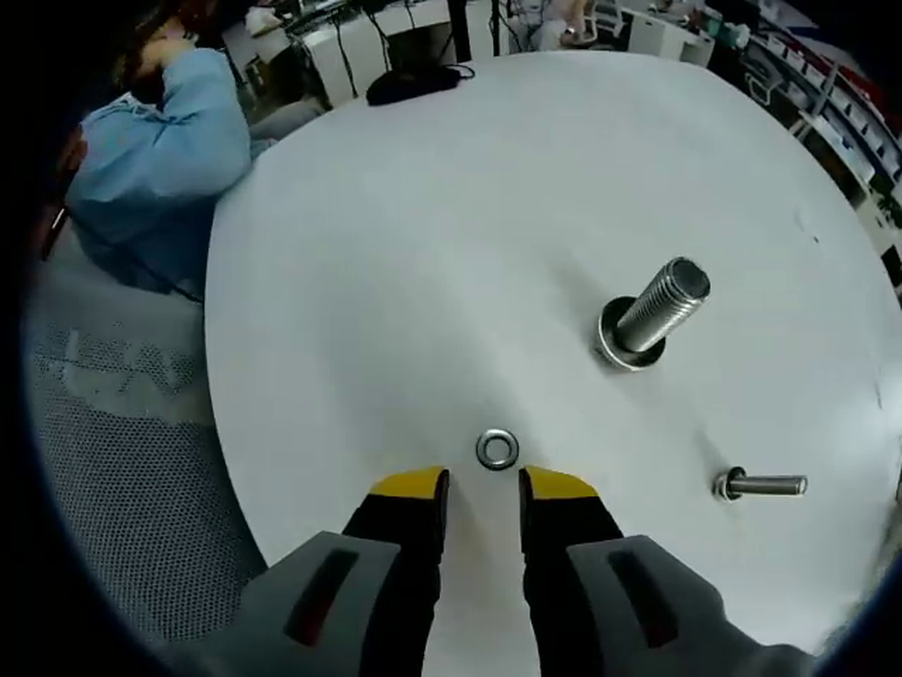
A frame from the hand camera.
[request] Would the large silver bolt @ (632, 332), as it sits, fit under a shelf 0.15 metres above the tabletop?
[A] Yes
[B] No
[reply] A
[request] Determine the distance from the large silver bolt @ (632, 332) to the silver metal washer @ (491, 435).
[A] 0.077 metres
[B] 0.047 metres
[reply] A
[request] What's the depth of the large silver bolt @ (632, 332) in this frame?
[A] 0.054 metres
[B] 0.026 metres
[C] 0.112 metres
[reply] C
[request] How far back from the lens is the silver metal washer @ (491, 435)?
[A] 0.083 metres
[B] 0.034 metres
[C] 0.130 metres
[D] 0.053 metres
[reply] C
